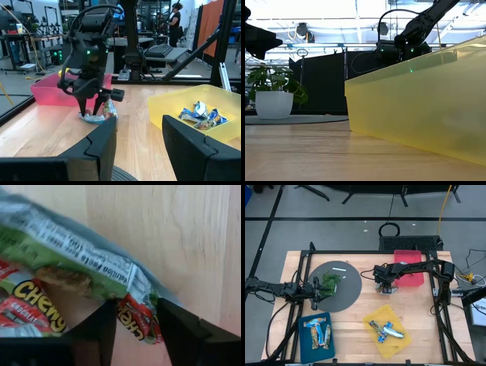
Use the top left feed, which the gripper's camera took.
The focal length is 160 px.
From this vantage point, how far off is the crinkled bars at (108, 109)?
Roughly 49 centimetres.
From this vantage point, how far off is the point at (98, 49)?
Roughly 38 centimetres.
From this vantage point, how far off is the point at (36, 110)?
Roughly 54 centimetres.
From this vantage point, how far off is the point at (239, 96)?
Roughly 47 centimetres.
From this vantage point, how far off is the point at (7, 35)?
Roughly 349 centimetres.
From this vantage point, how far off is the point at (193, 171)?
Roughly 7 centimetres.
